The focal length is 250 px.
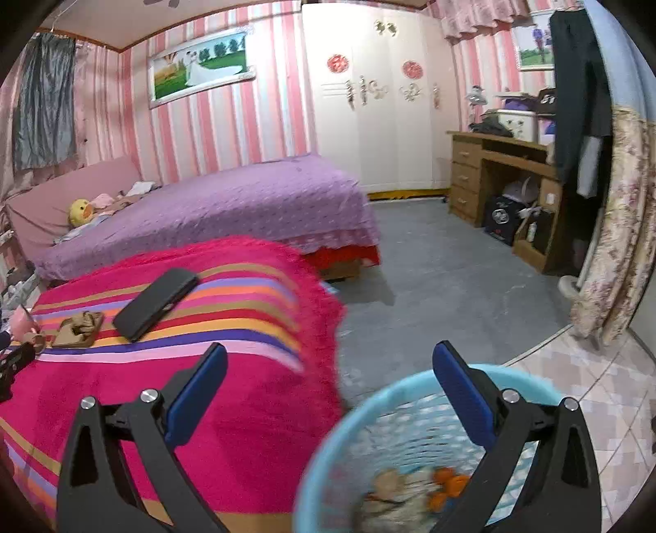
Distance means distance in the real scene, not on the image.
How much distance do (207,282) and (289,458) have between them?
27.5 centimetres

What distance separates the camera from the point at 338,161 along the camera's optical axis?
2206mm

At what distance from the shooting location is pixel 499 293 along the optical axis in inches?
40.73

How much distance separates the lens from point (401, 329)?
36.82 inches

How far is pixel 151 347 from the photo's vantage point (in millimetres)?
241

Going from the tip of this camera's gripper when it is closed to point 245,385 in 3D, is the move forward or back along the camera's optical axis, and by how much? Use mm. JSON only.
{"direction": "forward", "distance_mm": 78}

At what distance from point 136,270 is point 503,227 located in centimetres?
193.8

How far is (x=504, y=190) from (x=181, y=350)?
2.077 metres

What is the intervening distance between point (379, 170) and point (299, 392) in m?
2.397

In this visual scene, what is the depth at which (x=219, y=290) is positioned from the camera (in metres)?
0.332

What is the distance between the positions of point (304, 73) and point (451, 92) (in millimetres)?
1629

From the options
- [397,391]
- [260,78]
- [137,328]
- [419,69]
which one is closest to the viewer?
[397,391]

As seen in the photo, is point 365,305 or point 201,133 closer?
point 365,305

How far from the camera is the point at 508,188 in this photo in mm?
1472

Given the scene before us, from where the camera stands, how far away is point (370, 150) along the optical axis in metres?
2.198

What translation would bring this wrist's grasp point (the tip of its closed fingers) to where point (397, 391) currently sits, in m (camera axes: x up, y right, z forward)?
(-0.068, 0.057, 0.063)

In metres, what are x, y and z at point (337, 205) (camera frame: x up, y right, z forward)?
(0.251, 0.032, 0.978)

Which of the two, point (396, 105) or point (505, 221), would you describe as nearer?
point (505, 221)

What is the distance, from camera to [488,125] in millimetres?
1405

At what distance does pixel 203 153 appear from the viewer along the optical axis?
2447 millimetres

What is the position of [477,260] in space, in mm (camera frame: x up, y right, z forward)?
(48, 873, 1308)

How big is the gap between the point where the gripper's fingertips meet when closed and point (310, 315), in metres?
0.271

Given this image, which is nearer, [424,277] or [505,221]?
[424,277]

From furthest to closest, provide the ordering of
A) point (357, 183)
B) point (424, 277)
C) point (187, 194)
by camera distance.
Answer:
point (187, 194) → point (424, 277) → point (357, 183)

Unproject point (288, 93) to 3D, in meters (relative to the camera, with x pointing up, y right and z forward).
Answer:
(1.954, -0.458, 2.299)

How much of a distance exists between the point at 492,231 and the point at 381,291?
1100 millimetres

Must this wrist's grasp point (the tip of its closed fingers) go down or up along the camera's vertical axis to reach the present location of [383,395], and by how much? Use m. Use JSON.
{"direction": "down", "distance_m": 0.069}
